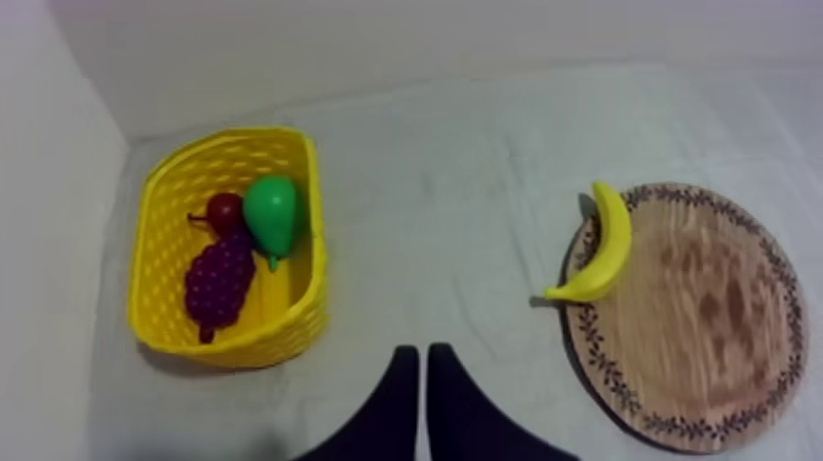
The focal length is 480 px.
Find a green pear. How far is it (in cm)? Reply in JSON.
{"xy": [270, 213], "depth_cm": 47.5}
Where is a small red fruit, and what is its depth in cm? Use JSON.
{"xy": [224, 211], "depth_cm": 49.3}
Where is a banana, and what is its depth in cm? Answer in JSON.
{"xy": [604, 245], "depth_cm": 46.8}
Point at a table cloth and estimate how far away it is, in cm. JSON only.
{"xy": [429, 221], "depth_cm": 53.5}
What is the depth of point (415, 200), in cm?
55.2
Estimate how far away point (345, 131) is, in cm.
62.5
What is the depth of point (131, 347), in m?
0.485
